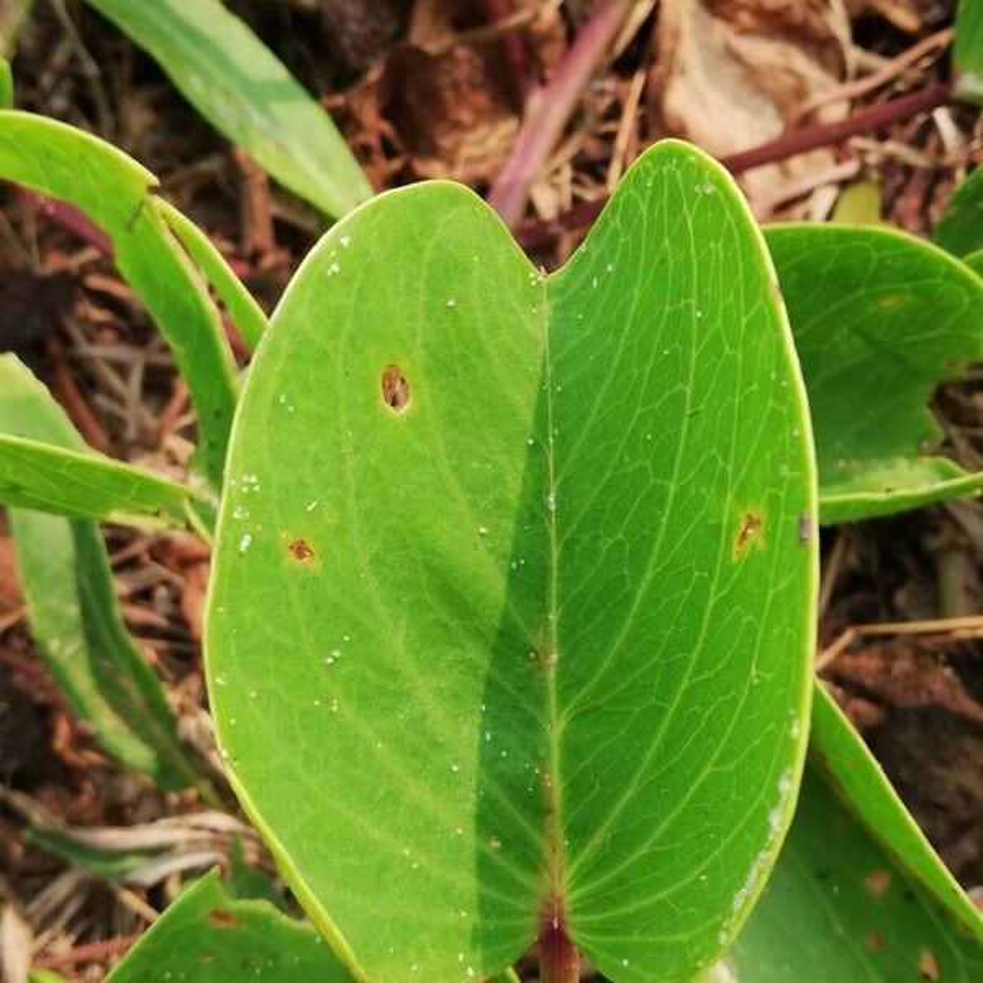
Input: If you measured the young leaf at (x=521, y=582) with a tape, what would you get along its longest side?
Output: The longest measurement of the young leaf at (x=521, y=582) is around 7.3 cm.
Input: Planning a pinch grasp: is the young leaf at (x=521, y=582) narrower than the 7.5 cm finger gap? (yes/no)
Output: yes
Input: How far from the camera would you say the young leaf at (x=521, y=582) is?
Output: From the viewpoint of this photo, the young leaf at (x=521, y=582) is 19.2 cm away.
